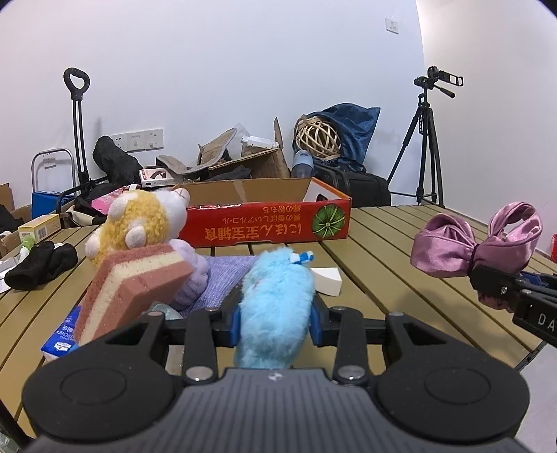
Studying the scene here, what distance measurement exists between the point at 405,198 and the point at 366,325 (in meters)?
1.401

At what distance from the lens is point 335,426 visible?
0.135 ft

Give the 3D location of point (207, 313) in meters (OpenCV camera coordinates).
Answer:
(-0.027, 0.031, 0.096)

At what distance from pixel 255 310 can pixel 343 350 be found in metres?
0.053

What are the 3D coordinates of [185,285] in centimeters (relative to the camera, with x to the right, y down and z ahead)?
(-8.3, 4.7, 22.4)

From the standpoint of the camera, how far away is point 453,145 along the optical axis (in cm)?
155.4

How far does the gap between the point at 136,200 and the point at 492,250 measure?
0.295 m

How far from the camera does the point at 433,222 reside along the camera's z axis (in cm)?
20.2

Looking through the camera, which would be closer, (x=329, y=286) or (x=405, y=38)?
(x=329, y=286)

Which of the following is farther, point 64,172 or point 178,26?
point 64,172

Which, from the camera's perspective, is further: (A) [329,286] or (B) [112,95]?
(B) [112,95]

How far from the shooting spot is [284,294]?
122mm

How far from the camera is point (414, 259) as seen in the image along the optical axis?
0.199m

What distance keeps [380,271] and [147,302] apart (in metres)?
0.299

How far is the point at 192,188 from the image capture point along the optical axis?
603 millimetres

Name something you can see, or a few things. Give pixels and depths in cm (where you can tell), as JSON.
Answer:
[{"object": "red cardboard box", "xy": [265, 223], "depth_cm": 41.9}, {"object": "lilac plush", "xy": [190, 275]}, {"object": "pink-and-cream sponge block", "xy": [132, 279], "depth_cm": 13.5}, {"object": "yellow-and-white plush animal", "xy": [143, 218], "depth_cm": 20.8}, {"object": "white wedge sponge", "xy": [327, 281], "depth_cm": 29.6}, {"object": "desk", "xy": [400, 258], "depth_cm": 37.8}]

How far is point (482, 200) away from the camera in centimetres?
137.4

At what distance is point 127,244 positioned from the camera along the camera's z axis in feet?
0.666
